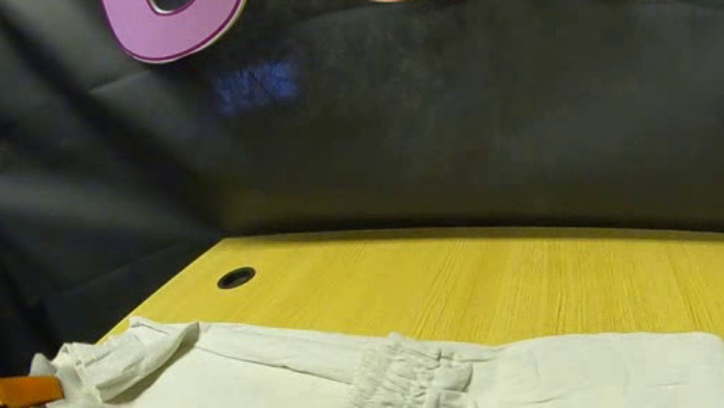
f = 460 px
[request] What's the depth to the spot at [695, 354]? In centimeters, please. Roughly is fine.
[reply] 24cm, roughly.
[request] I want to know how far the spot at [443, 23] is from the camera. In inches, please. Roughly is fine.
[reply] Roughly 17in from the viewpoint.
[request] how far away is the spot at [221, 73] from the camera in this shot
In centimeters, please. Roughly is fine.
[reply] I'd estimate 53cm.
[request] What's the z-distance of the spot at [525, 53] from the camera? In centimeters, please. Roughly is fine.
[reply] Depth: 43cm.
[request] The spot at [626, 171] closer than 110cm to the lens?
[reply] Yes
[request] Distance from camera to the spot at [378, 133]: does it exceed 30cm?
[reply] Yes
